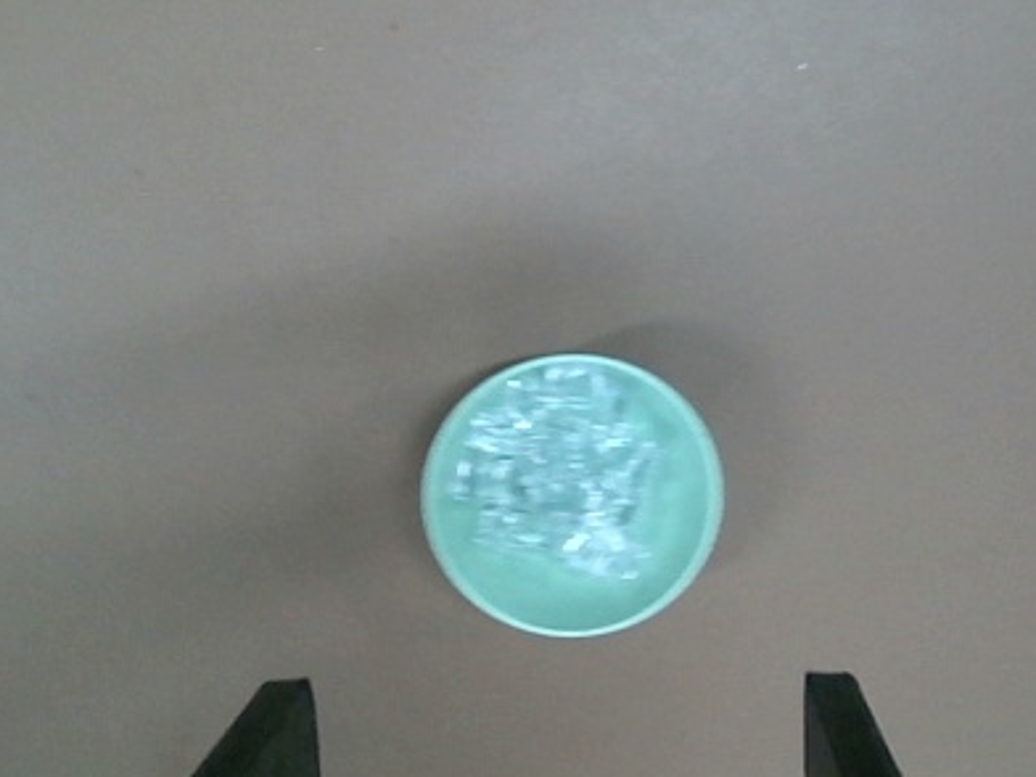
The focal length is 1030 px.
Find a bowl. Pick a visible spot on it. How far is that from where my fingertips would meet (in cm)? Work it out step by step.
Where the fingertips would meet: pixel (559, 709), depth ≈ 16.4 cm
Bowl: pixel (442, 506), depth ≈ 47.4 cm
Forward = object depth - fingertip depth = 47.4 - 16.4 = 31.0 cm
Right of the fingertips ≈ -7.4 cm
Down from the fingertips ≈ 1.8 cm
Distance = sqrt(forward^2 + right^2 + down^2) = sqrt(31.0^2 + (-7.4)^2 + 1.8^2) = 31.9 cm
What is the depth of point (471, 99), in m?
0.489
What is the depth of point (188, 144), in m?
0.485
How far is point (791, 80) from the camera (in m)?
0.496
